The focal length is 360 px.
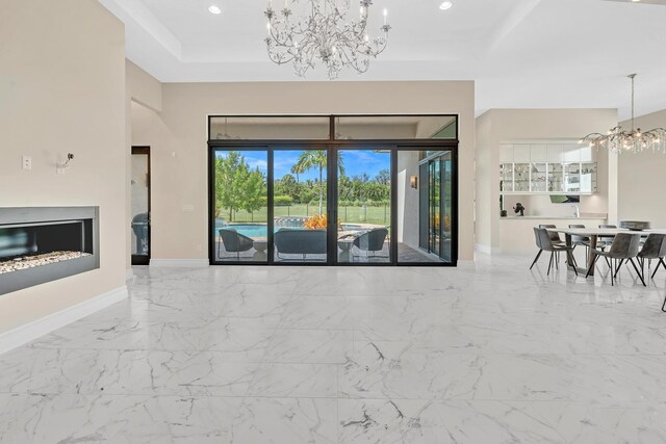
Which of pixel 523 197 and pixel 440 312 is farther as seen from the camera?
pixel 523 197

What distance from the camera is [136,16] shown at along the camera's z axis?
459 centimetres

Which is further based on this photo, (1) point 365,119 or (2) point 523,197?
(2) point 523,197

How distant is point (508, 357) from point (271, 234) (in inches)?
192

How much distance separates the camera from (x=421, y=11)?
4898mm

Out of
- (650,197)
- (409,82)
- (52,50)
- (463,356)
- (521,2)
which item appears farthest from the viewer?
(650,197)

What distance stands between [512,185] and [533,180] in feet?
1.75

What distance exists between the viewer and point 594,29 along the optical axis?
480 centimetres

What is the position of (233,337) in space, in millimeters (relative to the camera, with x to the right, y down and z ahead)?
(-878, 1021, 3180)

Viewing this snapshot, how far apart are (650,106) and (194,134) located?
10137 millimetres

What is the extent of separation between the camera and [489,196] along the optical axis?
340 inches

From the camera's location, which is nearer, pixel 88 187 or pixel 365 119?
pixel 88 187

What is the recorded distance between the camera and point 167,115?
6.79 meters

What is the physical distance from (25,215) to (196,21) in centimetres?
352

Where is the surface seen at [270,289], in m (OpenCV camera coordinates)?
(-0.88, 0.94, 5.02)

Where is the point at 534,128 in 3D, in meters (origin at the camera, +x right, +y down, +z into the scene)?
(4.86, -2.26, 8.69)

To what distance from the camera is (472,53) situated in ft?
19.2

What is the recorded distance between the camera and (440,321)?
3.62 metres

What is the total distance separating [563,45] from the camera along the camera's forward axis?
5.26 metres

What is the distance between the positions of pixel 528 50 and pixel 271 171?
15.3 feet

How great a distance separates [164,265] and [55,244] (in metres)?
3.19

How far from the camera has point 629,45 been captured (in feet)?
17.3

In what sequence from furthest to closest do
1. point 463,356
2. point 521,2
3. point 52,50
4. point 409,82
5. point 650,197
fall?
1. point 650,197
2. point 409,82
3. point 521,2
4. point 52,50
5. point 463,356
